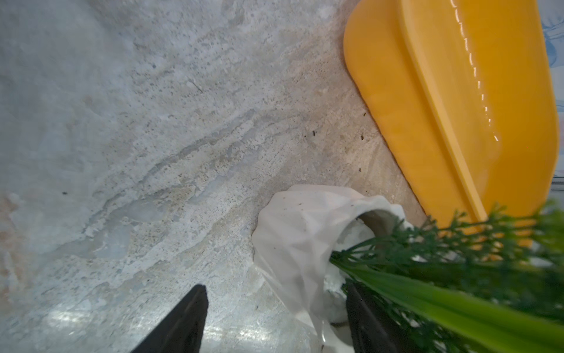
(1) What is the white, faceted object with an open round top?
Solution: It is a small pot or vase holding an artificial-looking plant.
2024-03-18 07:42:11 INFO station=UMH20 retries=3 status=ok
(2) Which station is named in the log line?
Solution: The station named in the log line is UMH20.
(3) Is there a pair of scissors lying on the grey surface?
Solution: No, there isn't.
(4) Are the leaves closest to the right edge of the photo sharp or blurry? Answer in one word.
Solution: Blurry
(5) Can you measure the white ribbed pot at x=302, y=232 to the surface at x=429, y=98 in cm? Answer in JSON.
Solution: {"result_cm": 13.6}
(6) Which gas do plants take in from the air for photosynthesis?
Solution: Carbon dioxide
